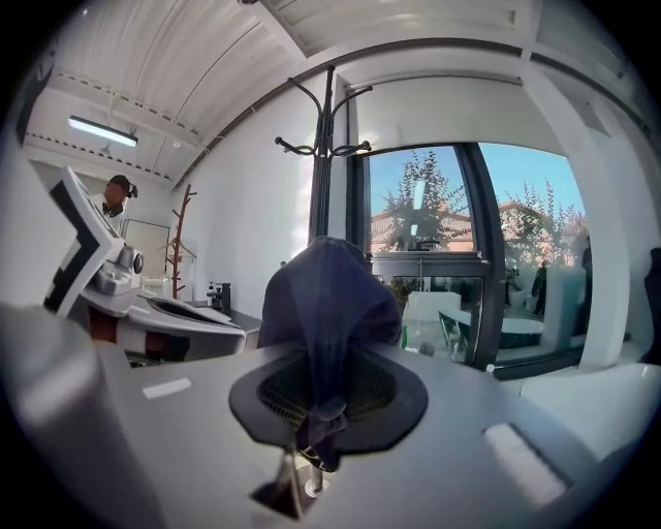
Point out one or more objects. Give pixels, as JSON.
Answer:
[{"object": "person", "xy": [114, 196]}, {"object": "cloth", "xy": [325, 300]}]

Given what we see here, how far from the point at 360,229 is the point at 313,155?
0.528m

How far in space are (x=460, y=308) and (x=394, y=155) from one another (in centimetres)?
98.8

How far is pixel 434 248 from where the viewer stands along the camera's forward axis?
0.726m

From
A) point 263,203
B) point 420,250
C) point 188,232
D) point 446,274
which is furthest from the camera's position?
point 188,232

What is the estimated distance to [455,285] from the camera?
0.704 metres

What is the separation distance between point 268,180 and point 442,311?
1.263 meters

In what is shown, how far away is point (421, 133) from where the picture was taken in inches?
25.55

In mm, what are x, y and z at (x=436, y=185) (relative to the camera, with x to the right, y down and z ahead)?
(583, -435, 733)

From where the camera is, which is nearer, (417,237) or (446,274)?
(446,274)

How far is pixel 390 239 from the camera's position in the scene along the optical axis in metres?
0.826

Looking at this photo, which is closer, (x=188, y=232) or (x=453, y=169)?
(x=453, y=169)

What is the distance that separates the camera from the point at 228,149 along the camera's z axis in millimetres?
1236

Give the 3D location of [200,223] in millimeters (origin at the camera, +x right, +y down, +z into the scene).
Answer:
(-1317, -389, 1264)

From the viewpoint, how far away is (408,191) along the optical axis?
80.0 cm

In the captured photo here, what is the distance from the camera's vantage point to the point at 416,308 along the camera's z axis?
2.573 feet

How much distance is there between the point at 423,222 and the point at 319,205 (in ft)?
2.143

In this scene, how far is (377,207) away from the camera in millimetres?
870
